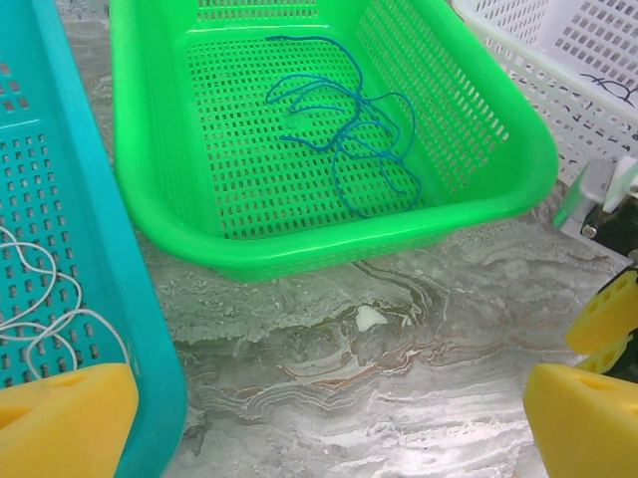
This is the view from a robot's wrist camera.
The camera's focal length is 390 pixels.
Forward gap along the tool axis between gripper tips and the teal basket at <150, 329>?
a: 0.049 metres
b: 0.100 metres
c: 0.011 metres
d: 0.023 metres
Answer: a: 0.049 metres
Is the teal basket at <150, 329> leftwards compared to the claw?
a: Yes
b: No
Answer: a: Yes
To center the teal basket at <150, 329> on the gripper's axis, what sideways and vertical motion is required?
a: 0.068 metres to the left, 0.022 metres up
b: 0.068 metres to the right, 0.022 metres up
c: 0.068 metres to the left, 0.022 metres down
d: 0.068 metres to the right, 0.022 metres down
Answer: c: 0.068 metres to the left, 0.022 metres down
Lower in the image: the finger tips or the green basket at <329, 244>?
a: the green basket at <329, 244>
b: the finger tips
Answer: b: the finger tips
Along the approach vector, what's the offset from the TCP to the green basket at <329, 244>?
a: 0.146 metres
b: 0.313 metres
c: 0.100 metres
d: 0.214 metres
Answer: c: 0.100 metres
